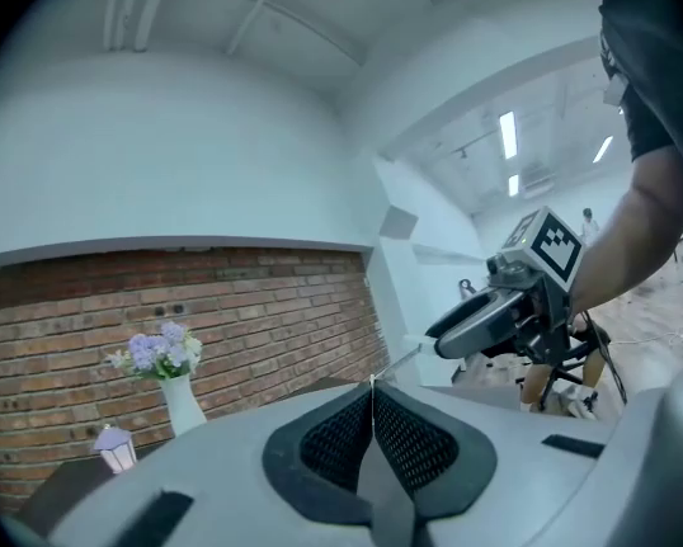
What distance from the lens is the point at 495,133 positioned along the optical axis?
189.4 centimetres

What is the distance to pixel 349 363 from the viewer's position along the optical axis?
97.3 centimetres

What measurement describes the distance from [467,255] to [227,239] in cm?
345.0

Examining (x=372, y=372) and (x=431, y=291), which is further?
(x=431, y=291)

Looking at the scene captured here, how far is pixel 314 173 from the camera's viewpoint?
3.593ft

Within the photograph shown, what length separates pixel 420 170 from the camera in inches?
106.67

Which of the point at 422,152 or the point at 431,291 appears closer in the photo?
the point at 431,291

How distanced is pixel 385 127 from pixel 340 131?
0.452 m

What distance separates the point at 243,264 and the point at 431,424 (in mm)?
894

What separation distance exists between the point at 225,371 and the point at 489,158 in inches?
158.20

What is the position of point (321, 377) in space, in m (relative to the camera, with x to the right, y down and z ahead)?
(-0.103, 0.499, 0.849)

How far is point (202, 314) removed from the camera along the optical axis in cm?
64.7

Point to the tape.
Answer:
[400, 364]

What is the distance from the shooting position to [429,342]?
0.583 feet

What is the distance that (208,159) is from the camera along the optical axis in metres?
0.700

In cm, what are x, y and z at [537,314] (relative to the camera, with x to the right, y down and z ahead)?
(19.0, 3.7, 12.9)

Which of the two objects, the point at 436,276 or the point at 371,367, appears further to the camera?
the point at 436,276

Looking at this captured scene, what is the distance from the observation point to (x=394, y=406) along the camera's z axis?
7.9 centimetres
